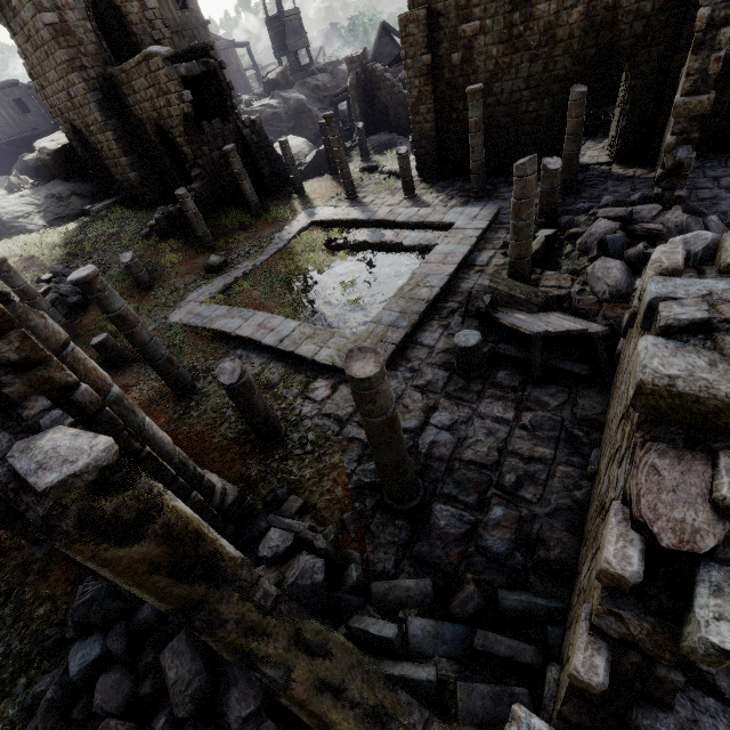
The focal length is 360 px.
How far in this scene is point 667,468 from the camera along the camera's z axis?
8.31ft

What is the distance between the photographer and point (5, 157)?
28500mm

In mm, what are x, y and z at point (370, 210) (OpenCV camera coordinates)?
(236, -7093, 16750)

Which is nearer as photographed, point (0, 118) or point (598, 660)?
point (598, 660)

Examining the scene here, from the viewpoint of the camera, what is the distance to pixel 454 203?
52.5 ft

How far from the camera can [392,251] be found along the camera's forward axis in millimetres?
14570

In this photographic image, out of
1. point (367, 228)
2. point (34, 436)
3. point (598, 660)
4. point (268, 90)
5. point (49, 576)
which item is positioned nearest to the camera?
point (598, 660)

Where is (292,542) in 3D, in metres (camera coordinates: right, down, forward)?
(-1.16, 2.85, 5.86)

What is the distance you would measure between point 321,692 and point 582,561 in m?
3.32

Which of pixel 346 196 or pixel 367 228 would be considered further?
pixel 346 196

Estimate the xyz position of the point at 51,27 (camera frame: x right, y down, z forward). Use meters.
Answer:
(-14.23, -15.32, 16.59)

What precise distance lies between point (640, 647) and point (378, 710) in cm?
272

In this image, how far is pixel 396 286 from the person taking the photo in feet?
40.9

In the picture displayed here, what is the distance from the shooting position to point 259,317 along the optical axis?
38.8ft

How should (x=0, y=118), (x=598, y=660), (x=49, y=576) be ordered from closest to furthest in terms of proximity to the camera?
1. (x=598, y=660)
2. (x=49, y=576)
3. (x=0, y=118)

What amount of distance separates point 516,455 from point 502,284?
16.6ft

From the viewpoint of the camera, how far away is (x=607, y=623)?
8.96 feet

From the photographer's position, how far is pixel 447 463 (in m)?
6.90

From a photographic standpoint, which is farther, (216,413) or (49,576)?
(216,413)

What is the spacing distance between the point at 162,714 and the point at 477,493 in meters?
5.11

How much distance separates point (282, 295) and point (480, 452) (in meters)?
9.58

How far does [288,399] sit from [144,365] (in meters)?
5.63

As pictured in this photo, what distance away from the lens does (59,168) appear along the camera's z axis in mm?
22672
